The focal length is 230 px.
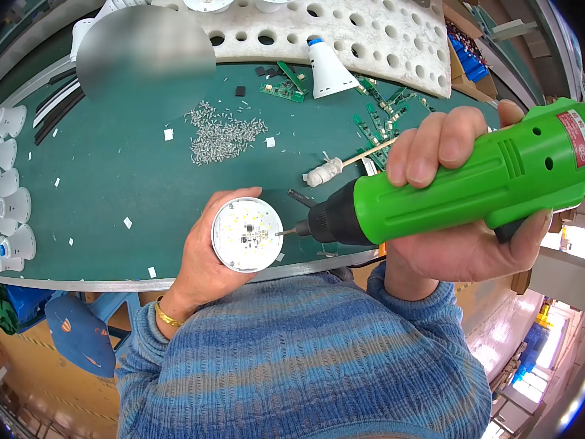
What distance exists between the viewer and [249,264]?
0.663ft

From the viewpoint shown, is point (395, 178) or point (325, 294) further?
point (325, 294)

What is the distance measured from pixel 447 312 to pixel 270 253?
9.06 inches

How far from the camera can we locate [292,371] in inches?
5.87

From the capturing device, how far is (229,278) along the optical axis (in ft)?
0.683

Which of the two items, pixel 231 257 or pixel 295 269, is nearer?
pixel 231 257

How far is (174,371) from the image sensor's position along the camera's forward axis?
0.478 ft

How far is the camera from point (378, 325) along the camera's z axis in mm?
188

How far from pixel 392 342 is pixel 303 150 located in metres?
0.263

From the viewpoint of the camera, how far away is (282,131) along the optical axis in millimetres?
296

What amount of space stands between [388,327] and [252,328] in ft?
0.437

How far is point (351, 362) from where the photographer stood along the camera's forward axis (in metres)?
0.156

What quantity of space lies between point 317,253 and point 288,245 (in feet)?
0.149

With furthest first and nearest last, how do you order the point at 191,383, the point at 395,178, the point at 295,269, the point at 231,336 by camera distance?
the point at 295,269, the point at 231,336, the point at 191,383, the point at 395,178

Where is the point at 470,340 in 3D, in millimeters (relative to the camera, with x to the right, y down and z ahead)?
(2726, 1817, 2220)

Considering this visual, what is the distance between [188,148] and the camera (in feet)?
0.860

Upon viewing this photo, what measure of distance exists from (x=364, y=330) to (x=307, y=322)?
5.5cm

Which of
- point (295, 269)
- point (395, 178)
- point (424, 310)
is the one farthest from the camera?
point (295, 269)

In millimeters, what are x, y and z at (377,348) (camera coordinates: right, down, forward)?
(76, 114, 167)

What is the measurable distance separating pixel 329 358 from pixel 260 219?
0.463 feet

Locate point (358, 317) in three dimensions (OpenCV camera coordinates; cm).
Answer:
(6.4, 9.4, 19.5)

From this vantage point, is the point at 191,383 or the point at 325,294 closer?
the point at 191,383

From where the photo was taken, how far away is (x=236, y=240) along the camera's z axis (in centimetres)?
19.8
